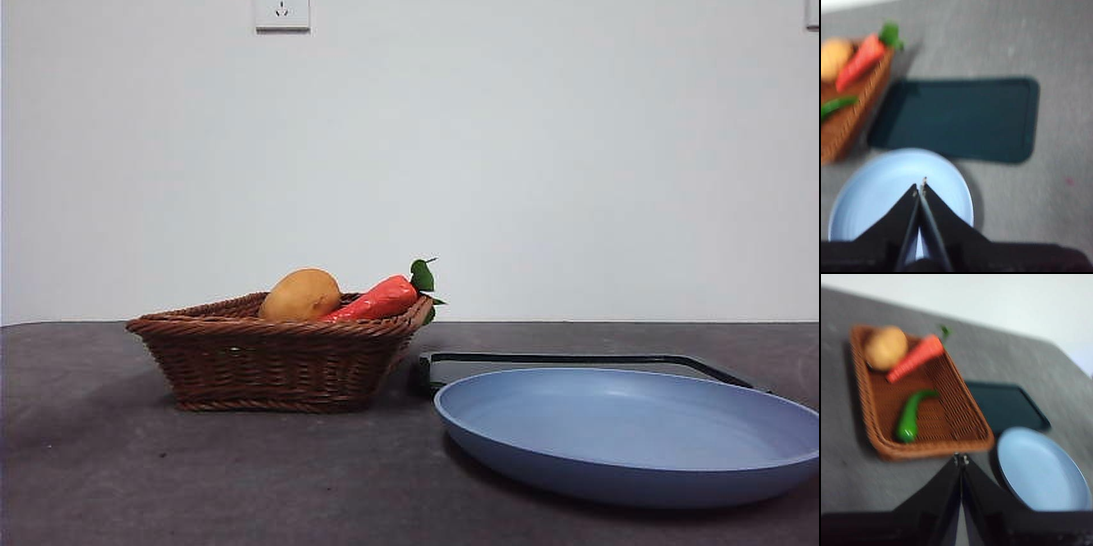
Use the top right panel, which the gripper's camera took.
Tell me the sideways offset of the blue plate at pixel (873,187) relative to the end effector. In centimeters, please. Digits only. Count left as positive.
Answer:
+7.1
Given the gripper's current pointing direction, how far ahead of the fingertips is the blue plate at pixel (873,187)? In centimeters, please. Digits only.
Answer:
24.6
